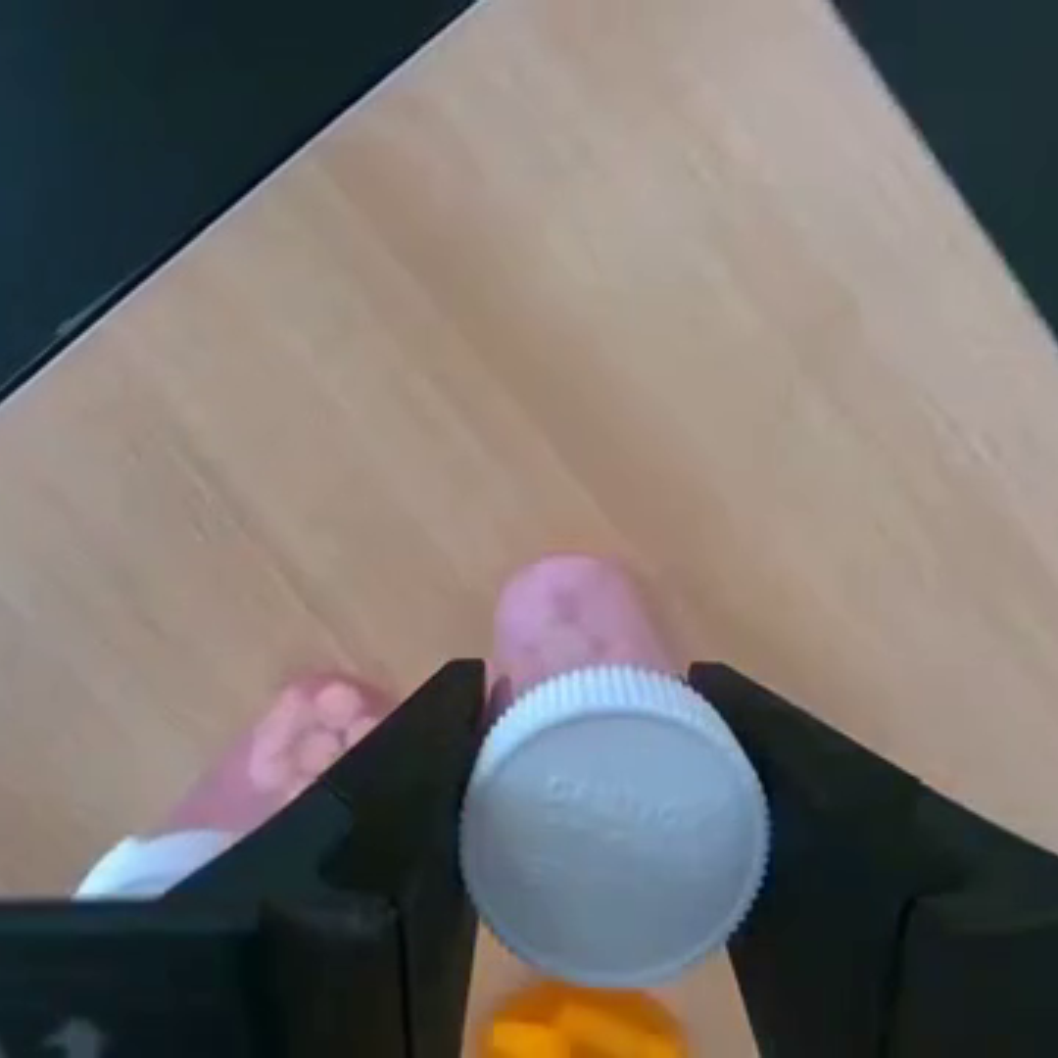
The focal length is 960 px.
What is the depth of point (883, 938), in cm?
6.1
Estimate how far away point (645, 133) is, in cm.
13.0
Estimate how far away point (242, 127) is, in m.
0.17
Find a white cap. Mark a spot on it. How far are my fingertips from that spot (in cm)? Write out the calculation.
Where the fingertips would meet: at (590, 704), depth ~ 11.0 cm
White cap: at (615, 812), depth ~ 7.5 cm
Ahead = object depth - fingertip depth = 7.5 - 11.0 = -3.5 cm
Right of the fingertips ~ -0.1 cm
Down from the fingertips ~ 0.3 cm
Total distance = sqrt(ahead**2 + right**2 + down**2) = sqrt((-3.5)**2 + (-0.1)**2 + 0.3**2) = 3.5 cm
